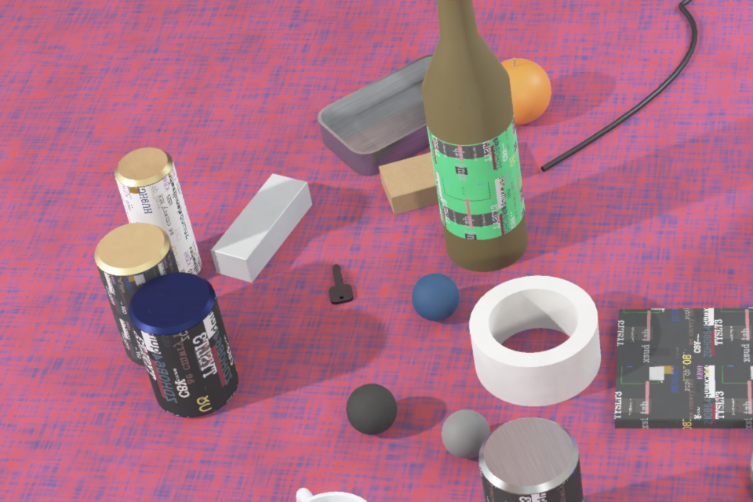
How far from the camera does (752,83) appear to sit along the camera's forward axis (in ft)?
5.861

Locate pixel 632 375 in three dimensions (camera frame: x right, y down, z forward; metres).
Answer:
(0.214, 0.104, 1.511)

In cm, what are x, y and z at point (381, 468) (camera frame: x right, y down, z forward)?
(0.4, 17.9, 148.8)

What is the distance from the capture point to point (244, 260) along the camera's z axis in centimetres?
165.8

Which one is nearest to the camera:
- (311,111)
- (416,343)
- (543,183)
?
(416,343)

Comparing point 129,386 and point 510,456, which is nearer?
point 510,456

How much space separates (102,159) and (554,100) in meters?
0.461

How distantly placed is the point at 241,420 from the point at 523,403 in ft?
0.792

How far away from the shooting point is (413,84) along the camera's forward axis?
6.093 feet

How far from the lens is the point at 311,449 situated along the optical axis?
1514 millimetres

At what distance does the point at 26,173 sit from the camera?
6.048 ft

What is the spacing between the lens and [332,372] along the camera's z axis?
1.577m

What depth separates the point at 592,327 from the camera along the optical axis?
1.506 meters

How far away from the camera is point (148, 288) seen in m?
1.525

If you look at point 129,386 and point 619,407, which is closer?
point 619,407

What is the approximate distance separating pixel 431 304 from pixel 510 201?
0.117 meters

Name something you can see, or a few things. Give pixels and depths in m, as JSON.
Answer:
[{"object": "can", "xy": [158, 201], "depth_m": 1.609}]

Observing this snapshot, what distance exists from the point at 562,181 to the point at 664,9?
0.286 metres
